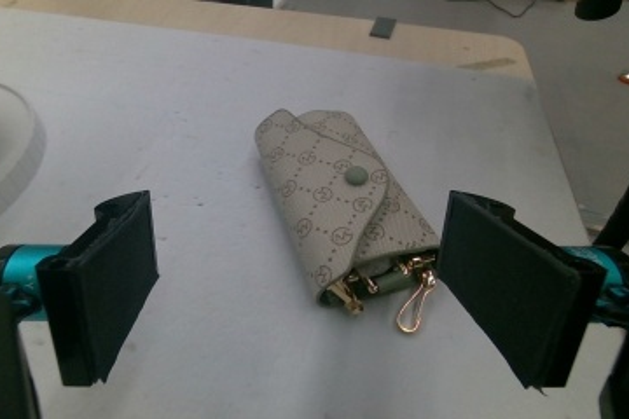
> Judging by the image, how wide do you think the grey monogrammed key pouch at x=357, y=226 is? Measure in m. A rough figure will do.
roughly 0.05 m
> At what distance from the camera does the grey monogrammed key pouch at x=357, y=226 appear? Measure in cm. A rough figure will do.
Its depth is about 15 cm.
